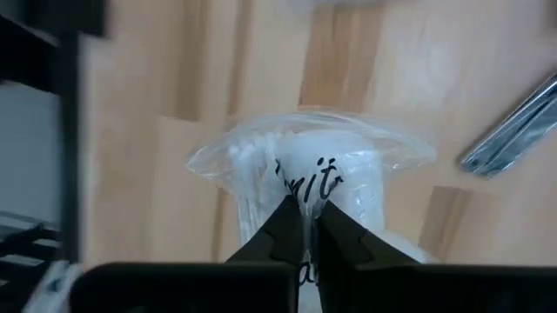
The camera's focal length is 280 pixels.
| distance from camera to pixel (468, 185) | 0.165 m |
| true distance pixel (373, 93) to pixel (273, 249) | 0.128 m |
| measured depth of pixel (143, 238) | 0.194 m |
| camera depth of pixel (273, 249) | 0.063 m |
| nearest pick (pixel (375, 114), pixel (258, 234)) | pixel (258, 234) |
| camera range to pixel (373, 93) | 0.162 m |
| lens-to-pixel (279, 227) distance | 0.074 m |
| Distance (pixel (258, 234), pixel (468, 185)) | 0.150 m |
